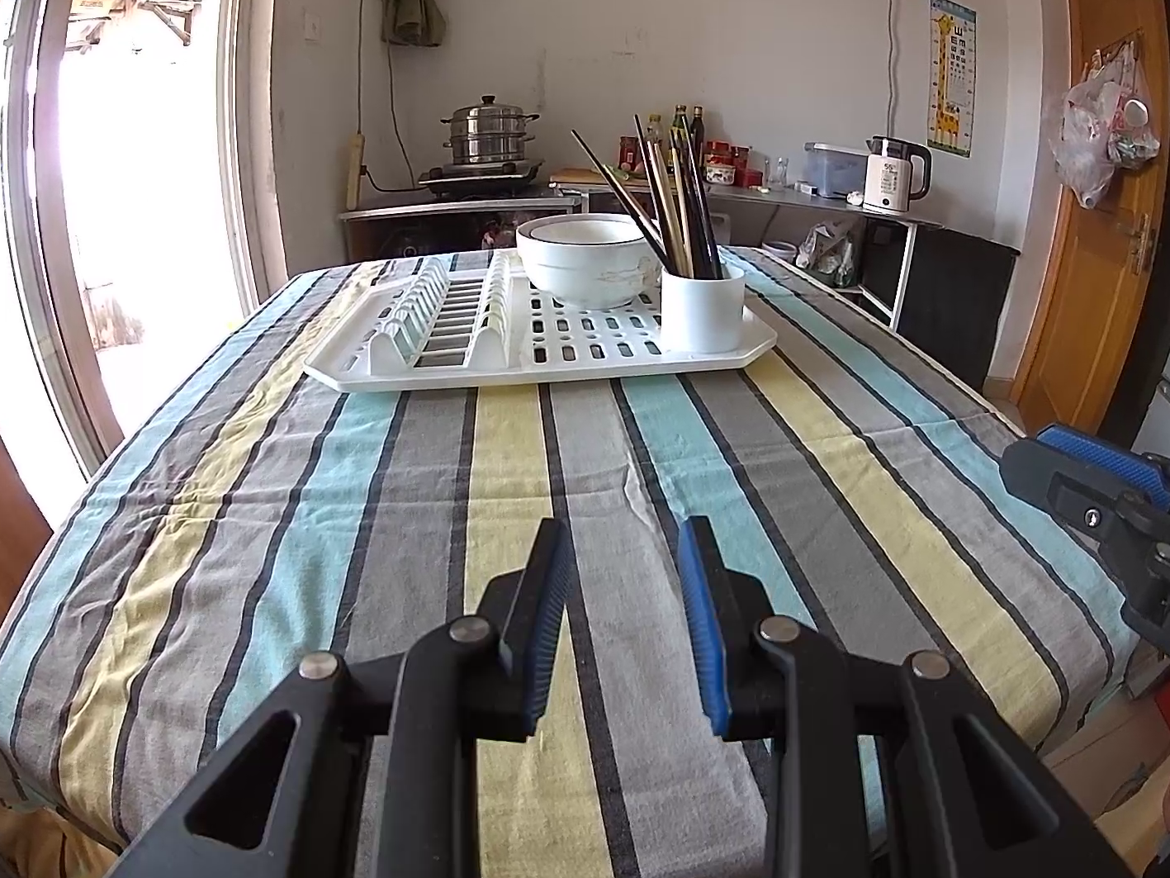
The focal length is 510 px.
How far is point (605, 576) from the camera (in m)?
0.216
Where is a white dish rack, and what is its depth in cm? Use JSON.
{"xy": [438, 327], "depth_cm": 44.5}
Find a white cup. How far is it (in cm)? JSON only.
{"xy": [699, 312], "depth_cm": 37.9}
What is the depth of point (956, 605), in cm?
19.1
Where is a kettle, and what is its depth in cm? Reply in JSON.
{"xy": [892, 192], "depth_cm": 125.1}
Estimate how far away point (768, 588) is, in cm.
21.0
